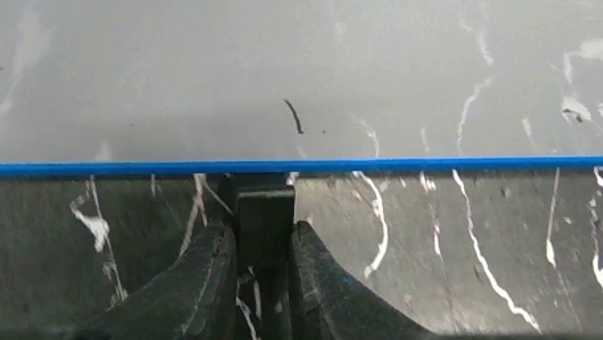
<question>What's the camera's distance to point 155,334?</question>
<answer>about 76 millimetres</answer>
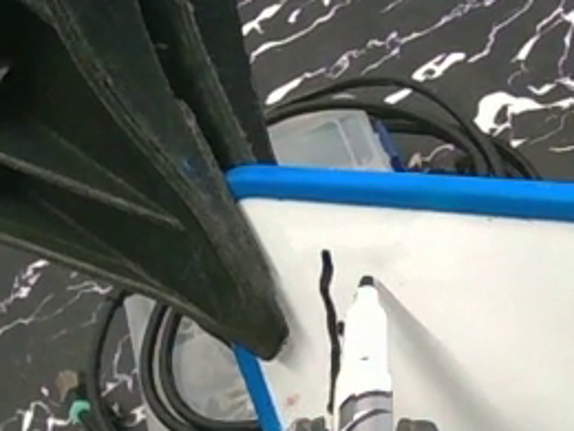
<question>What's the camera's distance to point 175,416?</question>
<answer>about 381 millimetres</answer>
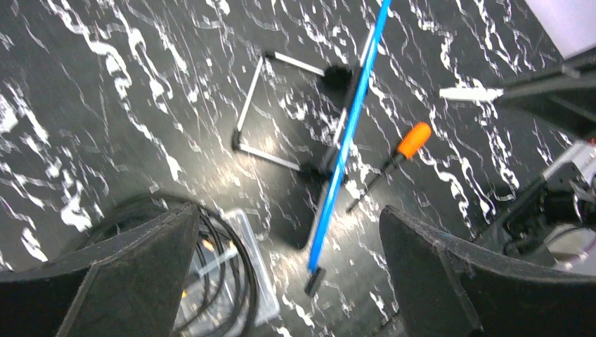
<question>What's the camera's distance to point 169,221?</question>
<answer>about 115 millimetres</answer>
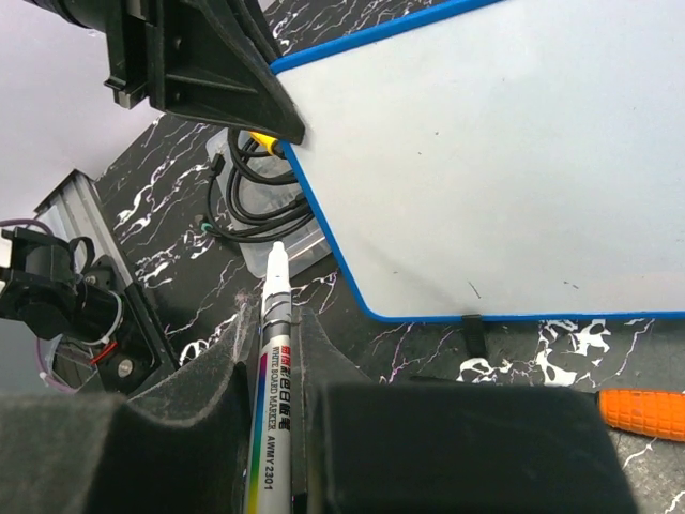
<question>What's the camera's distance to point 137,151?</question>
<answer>about 653 millimetres</answer>
